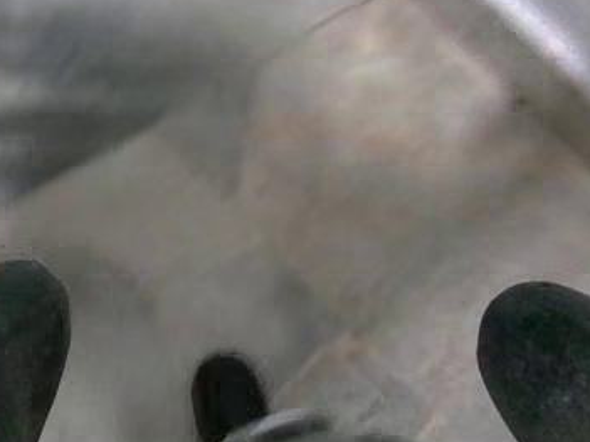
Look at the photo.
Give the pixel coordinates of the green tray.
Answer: no green tray in view
Any floor in view?
Answer: yes
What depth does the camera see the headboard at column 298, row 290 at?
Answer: not in this picture
